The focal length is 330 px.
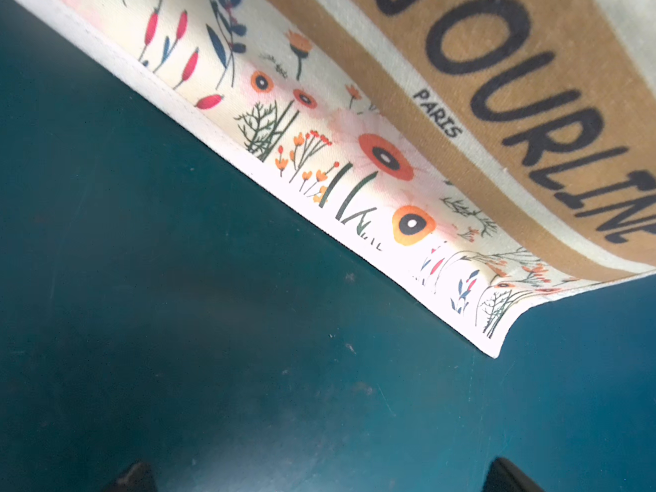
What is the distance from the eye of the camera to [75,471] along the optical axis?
114 mm

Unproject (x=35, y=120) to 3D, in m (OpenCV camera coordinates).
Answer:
(-0.115, -0.046, 0.132)

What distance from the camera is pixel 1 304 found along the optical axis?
0.374ft

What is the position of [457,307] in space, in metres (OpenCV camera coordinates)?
(0.089, 0.040, 0.231)

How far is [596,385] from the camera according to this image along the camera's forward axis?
320 mm

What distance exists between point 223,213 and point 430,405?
0.163m

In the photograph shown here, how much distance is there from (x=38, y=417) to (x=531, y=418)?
303 mm

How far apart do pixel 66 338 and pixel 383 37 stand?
0.493ft

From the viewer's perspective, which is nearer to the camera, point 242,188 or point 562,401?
point 242,188

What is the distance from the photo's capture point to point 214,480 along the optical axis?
136mm

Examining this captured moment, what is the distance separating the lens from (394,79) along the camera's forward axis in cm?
12.5

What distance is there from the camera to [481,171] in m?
0.145

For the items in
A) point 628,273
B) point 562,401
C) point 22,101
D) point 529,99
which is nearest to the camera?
point 529,99

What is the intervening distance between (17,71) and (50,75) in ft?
0.034

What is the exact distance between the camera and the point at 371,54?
4.76 inches

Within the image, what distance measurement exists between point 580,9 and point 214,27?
0.130 m

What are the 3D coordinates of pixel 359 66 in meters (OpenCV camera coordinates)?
(0.012, -0.062, 0.127)

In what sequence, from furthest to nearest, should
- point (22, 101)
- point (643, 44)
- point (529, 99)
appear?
point (22, 101)
point (529, 99)
point (643, 44)

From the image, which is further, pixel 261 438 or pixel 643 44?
pixel 261 438

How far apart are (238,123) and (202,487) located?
15.5 cm

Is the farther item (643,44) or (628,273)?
(628,273)

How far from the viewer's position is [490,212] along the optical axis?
0.166 m

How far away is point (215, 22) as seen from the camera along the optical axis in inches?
5.65
